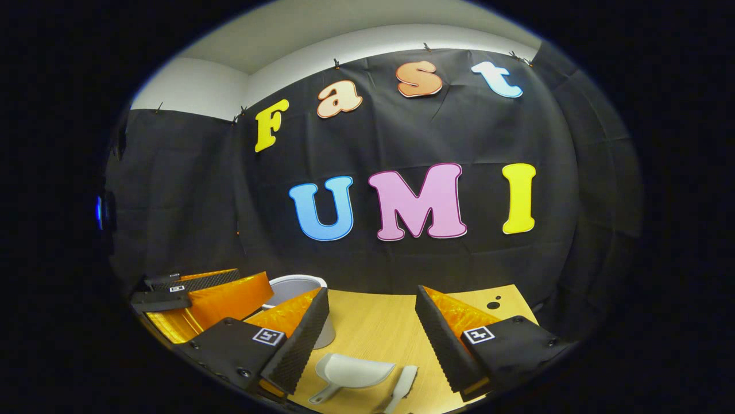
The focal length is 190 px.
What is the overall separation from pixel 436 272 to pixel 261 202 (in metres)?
0.914

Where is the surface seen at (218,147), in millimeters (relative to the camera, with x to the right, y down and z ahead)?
(-894, -432, 756)

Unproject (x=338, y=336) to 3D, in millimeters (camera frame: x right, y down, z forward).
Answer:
(-102, 478, 481)

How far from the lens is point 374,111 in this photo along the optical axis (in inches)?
22.80

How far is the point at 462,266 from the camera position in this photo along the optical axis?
59.7 centimetres

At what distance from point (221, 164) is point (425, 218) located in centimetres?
113.2

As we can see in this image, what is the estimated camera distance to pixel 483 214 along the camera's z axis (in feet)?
1.792

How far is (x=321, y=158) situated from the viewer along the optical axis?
699mm

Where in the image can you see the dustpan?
[351, 371]

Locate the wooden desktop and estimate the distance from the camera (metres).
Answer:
(378,328), 0.518 metres

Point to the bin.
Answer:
(289, 287)

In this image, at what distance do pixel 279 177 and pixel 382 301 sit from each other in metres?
0.782

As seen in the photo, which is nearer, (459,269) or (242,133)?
(459,269)

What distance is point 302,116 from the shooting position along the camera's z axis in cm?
68.5

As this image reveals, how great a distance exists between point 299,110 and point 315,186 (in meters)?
0.421

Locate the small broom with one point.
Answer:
[402, 385]

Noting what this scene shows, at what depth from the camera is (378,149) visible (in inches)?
24.08

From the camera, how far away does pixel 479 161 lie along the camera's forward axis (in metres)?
0.512

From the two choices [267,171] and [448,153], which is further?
[267,171]

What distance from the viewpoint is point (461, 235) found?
1.894 feet
